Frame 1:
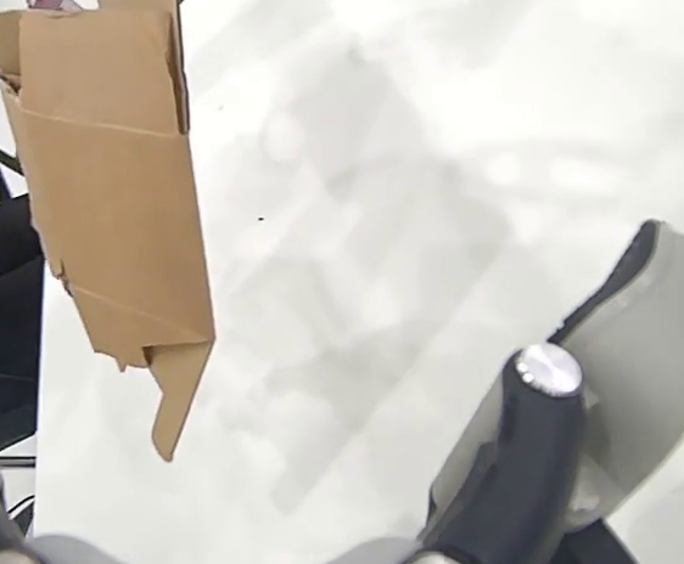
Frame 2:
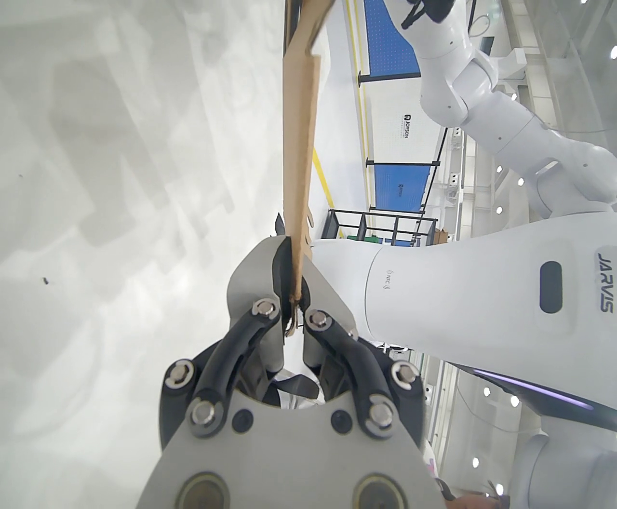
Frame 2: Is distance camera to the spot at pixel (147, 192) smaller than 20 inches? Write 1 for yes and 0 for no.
1
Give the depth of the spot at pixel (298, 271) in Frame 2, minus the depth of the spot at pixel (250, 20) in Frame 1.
-14.2 inches
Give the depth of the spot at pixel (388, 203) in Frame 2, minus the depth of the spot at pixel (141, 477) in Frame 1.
143.6 inches
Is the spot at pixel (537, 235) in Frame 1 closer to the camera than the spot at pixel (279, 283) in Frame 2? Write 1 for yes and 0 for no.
0
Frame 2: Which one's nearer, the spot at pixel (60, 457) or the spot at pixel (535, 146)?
the spot at pixel (60, 457)
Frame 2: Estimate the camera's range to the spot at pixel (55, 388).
5.6 inches
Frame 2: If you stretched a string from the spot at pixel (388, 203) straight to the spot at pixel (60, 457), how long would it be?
173.7 inches
